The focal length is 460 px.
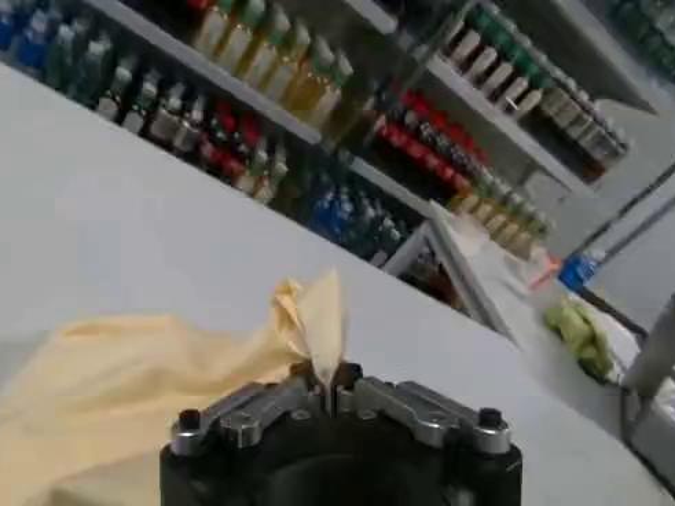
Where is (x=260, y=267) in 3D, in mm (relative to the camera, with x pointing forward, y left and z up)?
(490, 85, -16)

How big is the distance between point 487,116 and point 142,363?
1395mm

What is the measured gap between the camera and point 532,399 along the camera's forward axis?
73.5 centimetres

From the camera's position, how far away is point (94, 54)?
3.578 feet

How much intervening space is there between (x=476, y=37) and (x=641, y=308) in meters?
2.559

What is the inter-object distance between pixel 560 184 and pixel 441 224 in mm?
871

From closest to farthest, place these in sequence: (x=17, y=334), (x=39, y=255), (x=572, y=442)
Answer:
(x=17, y=334), (x=39, y=255), (x=572, y=442)

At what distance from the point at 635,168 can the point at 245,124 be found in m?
1.658

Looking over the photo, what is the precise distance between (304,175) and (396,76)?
0.382 meters

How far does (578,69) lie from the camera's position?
5.688ft

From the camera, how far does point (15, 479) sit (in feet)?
0.677

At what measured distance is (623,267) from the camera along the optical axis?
3.014 meters

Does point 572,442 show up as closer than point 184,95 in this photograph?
Yes

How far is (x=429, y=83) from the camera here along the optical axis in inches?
63.13

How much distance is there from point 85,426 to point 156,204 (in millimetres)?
253

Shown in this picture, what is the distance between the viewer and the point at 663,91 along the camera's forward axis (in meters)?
1.555

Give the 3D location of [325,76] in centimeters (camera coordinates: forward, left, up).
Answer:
(127.7, 3.8, 49.4)

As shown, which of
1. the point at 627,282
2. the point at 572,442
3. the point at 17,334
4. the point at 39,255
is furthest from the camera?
the point at 627,282

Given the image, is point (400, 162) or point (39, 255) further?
point (400, 162)

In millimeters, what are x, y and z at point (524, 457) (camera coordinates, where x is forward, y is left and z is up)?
(575, -229, -252)

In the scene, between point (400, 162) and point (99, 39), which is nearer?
point (99, 39)

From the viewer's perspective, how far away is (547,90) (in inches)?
57.73

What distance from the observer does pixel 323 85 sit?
128.2cm
